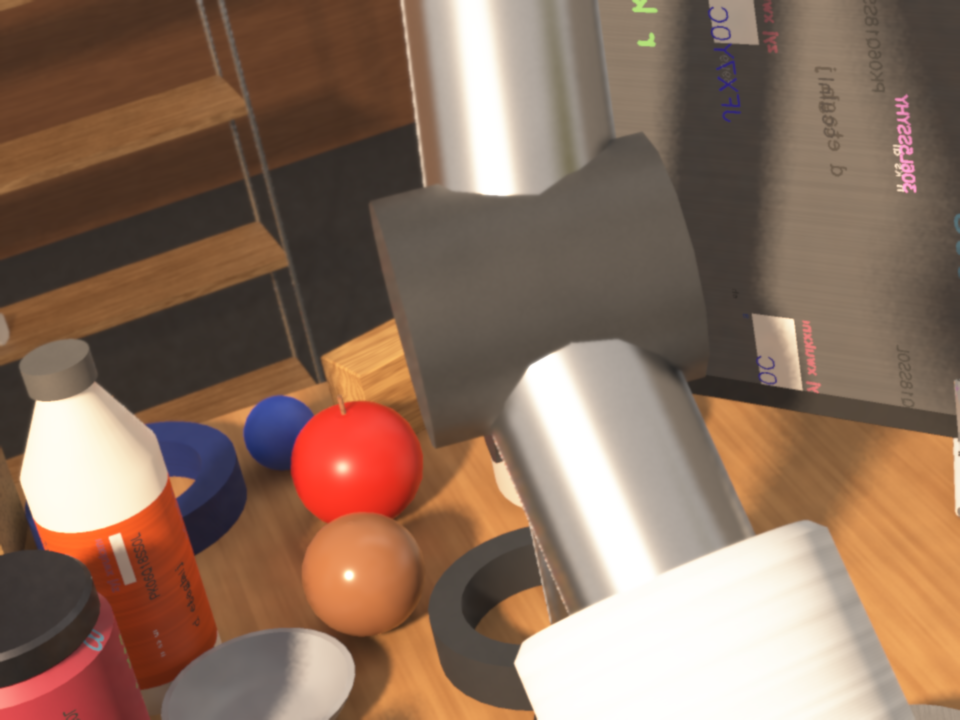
Prompt: Tell me how far into the scene the ball at pixel [275, 430] sits, measured from the camera.
A: 1.945 m
B: 1.017 m
C: 0.532 m
Response: B

Prompt: Which sits closer to the camera, the point at [596, 331] or the point at [297, 686], in this frame?
A: the point at [596, 331]
B: the point at [297, 686]
Response: A

Prompt: What's the z-distance of the bottle at pixel [114, 514] from the camera?
A: 0.827 m
B: 0.404 m
C: 0.578 m
Response: A

Prompt: Between the ball at pixel [275, 430] and the bottle at pixel [114, 514], how far is it?
A: 0.105 m
B: 0.373 m
C: 0.056 m
D: 0.198 m
Response: D

